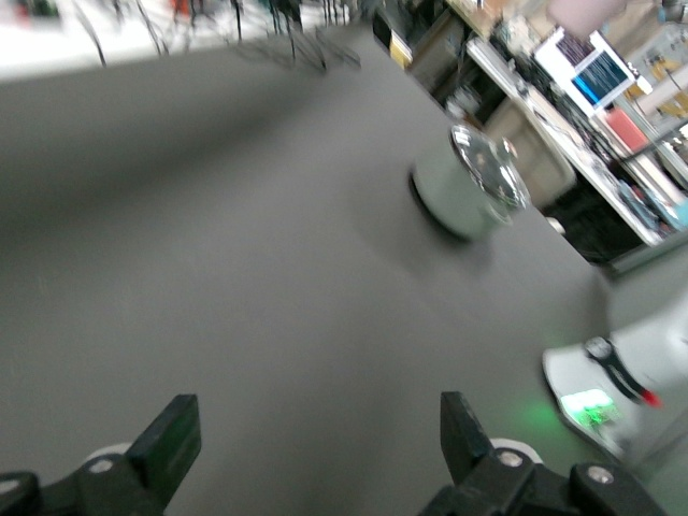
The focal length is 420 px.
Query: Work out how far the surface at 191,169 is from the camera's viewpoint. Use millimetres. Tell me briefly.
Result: About 596 millimetres.
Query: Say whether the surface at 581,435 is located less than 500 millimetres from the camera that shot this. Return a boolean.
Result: False
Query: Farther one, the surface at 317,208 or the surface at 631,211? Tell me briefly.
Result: The surface at 631,211 is more distant.
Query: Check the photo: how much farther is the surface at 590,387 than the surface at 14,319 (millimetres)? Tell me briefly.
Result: Something like 462 millimetres.
